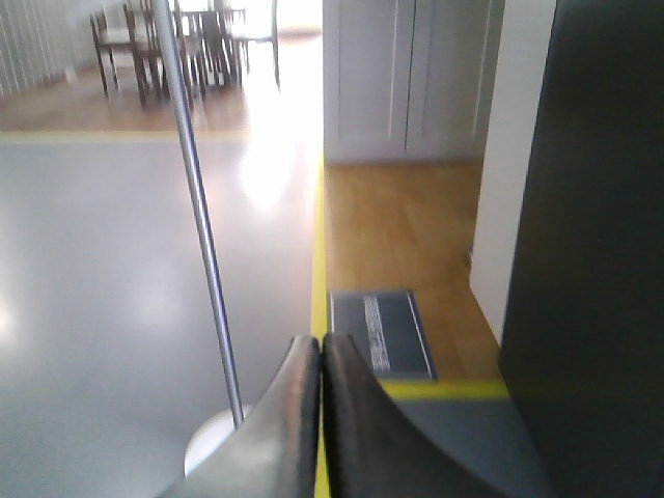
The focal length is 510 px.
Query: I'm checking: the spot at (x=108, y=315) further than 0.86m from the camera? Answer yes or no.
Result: yes
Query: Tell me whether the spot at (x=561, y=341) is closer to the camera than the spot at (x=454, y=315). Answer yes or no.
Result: yes
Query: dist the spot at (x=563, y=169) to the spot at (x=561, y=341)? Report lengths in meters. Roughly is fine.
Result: 0.3m
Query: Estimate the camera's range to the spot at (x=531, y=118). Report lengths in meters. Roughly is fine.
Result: 1.3m
